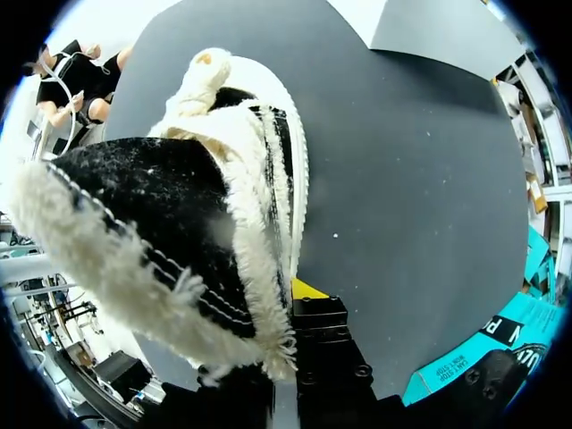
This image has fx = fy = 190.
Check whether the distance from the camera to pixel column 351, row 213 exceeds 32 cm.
No.
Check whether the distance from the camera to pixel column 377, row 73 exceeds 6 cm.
Yes.
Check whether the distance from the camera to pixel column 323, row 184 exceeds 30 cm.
No.
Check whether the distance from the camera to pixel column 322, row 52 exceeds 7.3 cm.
Yes.
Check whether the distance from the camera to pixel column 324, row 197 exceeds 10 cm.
Yes.
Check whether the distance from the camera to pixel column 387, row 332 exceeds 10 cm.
Yes.
